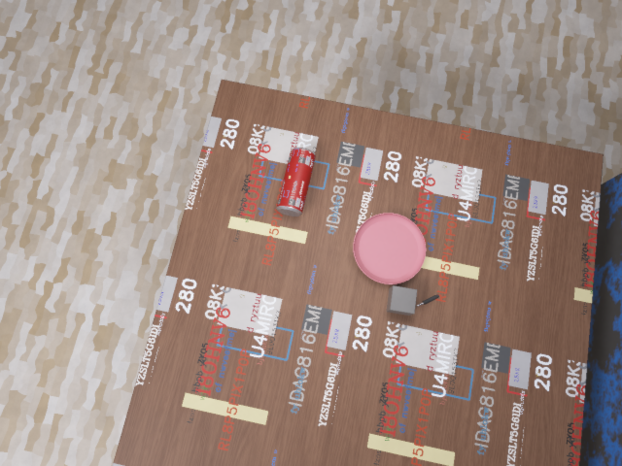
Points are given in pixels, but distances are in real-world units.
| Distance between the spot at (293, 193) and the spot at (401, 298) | 29.2 cm |
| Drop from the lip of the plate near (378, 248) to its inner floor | 1.3 cm |
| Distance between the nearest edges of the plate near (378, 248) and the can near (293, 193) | 11.5 cm |
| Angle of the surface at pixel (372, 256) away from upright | 90 degrees |
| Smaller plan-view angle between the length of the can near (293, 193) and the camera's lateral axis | 78 degrees |
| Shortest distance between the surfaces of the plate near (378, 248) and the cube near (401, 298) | 0.6 cm |
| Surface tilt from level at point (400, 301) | 0 degrees |
